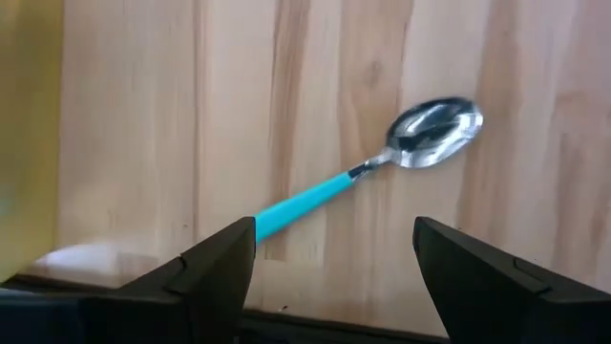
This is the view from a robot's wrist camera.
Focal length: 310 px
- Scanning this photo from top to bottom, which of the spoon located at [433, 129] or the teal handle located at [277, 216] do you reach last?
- The teal handle
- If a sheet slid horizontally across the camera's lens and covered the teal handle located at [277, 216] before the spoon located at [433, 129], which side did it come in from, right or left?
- Left
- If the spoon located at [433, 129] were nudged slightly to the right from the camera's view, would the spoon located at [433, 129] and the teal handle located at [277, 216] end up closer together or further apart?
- Further apart
